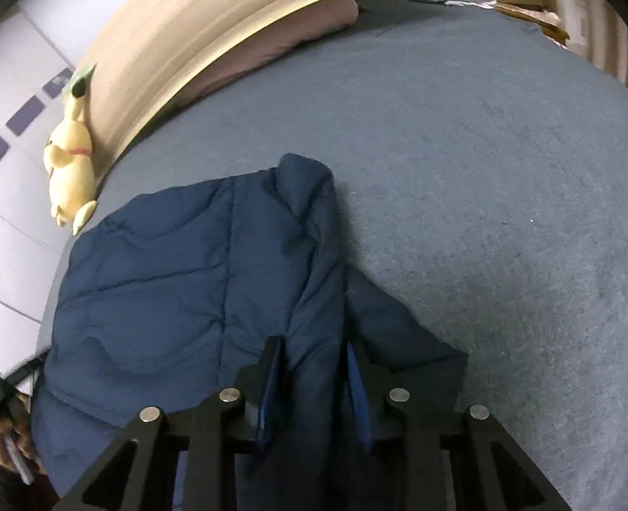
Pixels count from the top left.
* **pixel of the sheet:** [481, 185]
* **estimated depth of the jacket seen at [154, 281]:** 17.3 cm
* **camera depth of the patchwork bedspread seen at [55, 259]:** no patchwork bedspread in view
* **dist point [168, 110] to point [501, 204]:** 67.9 cm
